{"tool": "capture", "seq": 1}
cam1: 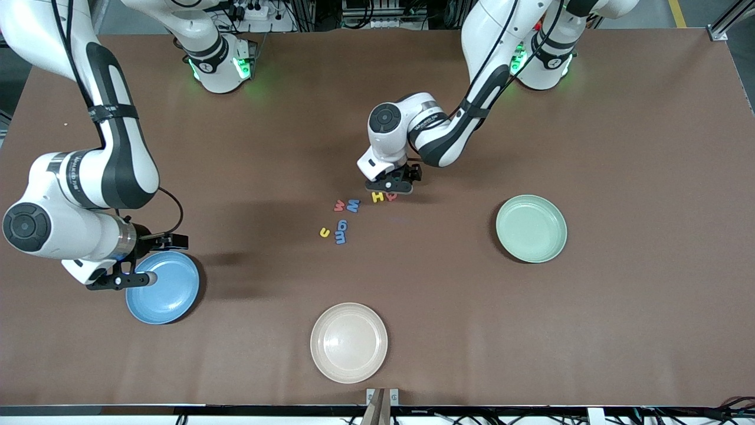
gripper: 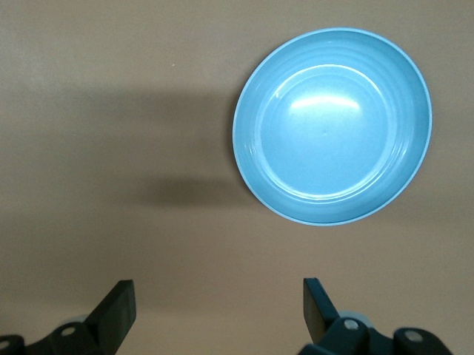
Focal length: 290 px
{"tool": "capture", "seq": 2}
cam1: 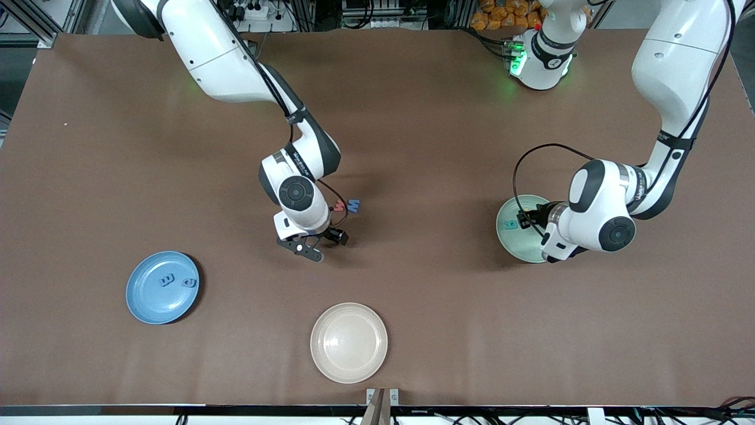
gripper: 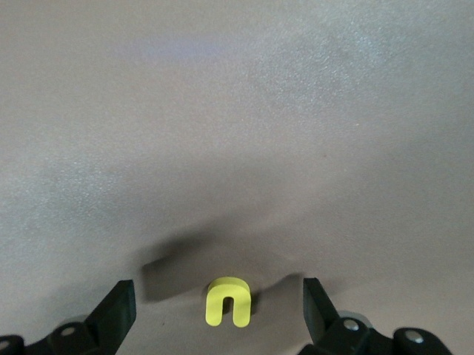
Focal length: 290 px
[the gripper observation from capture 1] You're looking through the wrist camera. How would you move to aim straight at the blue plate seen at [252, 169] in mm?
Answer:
26 mm right; 53 mm up
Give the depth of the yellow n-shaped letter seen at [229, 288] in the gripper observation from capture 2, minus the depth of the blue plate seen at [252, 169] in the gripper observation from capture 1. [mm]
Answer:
-157 mm
